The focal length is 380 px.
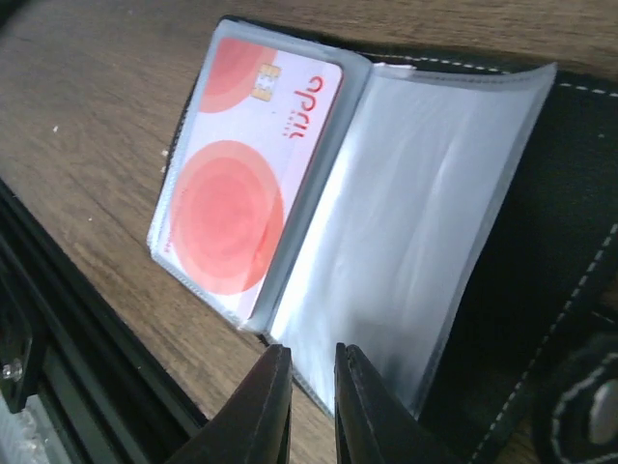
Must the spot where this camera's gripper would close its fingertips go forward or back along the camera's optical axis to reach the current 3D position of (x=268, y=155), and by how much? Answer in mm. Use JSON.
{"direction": "forward", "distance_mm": 25}

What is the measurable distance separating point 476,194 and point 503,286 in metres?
0.021

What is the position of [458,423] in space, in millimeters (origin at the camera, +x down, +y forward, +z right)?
(45, 88, 36)

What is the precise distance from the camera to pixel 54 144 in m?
0.263

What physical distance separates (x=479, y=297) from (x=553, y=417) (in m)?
0.027

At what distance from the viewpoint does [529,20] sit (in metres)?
0.091

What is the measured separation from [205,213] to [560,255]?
108 mm

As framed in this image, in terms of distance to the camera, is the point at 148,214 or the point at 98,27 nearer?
the point at 148,214

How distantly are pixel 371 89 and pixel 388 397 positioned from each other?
8.0 centimetres

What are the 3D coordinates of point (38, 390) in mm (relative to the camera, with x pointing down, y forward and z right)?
(109, 256, -185)

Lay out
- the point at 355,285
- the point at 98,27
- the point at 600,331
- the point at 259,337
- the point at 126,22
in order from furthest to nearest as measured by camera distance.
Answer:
the point at 98,27 > the point at 126,22 > the point at 259,337 > the point at 355,285 > the point at 600,331

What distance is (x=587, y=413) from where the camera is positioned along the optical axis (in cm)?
7.1

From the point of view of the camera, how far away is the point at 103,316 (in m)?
0.213

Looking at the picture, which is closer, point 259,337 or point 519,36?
point 519,36

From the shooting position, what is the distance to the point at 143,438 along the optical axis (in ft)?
0.595

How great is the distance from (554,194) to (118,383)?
8.52 inches

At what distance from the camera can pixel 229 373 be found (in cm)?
14.8

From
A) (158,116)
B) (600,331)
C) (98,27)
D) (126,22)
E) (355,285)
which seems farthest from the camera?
(98,27)

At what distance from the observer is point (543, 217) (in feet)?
0.259

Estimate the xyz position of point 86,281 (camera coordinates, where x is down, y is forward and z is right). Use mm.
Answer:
(30, 227, -134)

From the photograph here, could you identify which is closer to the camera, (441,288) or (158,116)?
(441,288)

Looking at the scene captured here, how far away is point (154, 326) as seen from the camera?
181 millimetres

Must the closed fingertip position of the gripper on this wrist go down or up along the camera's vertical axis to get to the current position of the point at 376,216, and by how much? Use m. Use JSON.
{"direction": "up", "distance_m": 0.039}

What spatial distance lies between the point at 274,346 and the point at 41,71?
1.028ft

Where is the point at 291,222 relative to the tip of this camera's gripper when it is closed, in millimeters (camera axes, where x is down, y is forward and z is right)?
(-37, 22, -7)

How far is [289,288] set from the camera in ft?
0.395

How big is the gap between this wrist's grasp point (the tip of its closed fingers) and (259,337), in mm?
44
